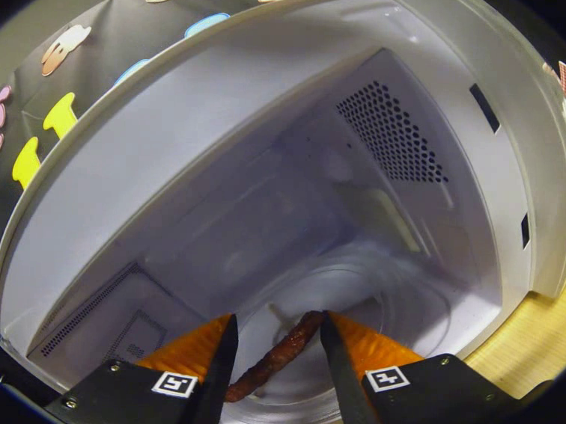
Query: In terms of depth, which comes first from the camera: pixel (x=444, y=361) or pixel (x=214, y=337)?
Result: pixel (x=444, y=361)
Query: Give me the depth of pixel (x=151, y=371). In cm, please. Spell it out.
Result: six centimetres
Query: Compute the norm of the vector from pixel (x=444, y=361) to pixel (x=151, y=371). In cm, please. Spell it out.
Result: ten centimetres
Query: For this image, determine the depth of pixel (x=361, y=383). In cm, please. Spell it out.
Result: six centimetres
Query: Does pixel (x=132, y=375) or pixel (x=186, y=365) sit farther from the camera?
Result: pixel (x=186, y=365)
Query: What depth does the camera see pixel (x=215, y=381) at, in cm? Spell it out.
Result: seven centimetres
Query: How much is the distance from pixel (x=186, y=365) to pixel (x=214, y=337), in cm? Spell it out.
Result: three centimetres
